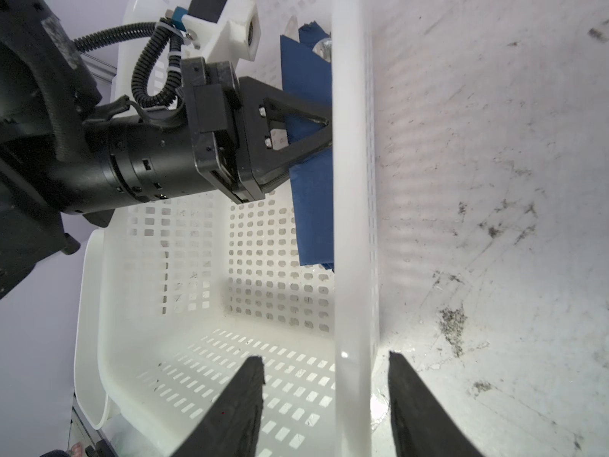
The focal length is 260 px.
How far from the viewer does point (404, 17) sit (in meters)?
0.189

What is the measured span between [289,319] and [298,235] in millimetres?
93

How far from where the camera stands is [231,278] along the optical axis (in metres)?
0.303

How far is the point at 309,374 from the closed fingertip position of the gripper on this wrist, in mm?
108

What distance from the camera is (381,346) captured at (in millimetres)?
188

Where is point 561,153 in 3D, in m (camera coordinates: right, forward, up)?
(0.141, 0.129, 0.038)

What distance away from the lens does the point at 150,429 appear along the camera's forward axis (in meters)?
0.178

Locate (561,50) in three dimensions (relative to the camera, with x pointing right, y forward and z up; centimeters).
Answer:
(14.4, 13.0, 9.3)

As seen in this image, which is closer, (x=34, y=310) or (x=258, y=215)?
(x=258, y=215)

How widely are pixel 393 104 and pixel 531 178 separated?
10.3 cm

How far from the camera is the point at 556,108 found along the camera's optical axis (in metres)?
0.131

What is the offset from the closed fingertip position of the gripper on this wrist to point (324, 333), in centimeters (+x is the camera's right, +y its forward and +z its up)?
(1.2, 12.4, -3.6)

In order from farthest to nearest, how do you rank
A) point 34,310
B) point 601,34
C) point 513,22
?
point 34,310 → point 513,22 → point 601,34

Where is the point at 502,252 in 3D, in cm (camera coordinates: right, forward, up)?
(11.7, 14.4, -1.3)

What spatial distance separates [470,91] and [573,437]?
0.615 ft

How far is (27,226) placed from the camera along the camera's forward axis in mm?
150

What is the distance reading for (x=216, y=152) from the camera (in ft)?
0.477

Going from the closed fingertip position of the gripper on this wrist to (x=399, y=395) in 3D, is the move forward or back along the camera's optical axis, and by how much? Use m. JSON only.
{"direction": "back", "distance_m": 0.019}

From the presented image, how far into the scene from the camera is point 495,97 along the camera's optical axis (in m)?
0.149

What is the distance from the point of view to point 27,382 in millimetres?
615

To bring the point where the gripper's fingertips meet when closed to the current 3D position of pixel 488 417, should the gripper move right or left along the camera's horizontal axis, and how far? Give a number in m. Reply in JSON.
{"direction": "right", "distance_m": 0.102}

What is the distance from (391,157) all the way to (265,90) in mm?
101

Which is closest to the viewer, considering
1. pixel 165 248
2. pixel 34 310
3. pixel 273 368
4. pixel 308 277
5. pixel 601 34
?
pixel 601 34

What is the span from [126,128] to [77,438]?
2.591 feet

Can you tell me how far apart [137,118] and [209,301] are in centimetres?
20.0

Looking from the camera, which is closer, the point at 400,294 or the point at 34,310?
the point at 400,294

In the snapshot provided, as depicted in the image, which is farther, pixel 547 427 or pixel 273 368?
pixel 273 368
